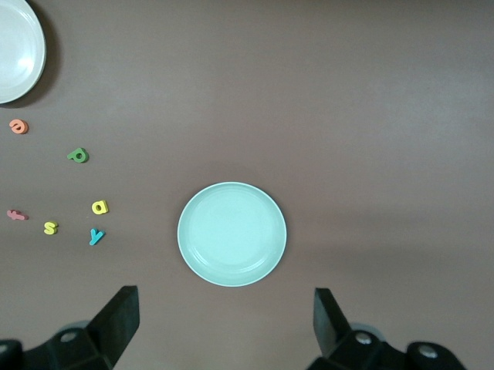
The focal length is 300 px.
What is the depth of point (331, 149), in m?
0.539
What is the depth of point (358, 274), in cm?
57.4
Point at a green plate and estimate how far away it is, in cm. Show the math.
Pixel: (231, 233)
Endpoints: (177, 234), (286, 234)
Size in pixels = 286 − 177 = 109 px
Physical size ≈ 20.0 cm
Distance from the camera = focal length × physical size ÷ size in pixels = 300 × 20.0 ÷ 109 = 55.0 cm
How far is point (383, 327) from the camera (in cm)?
58.9
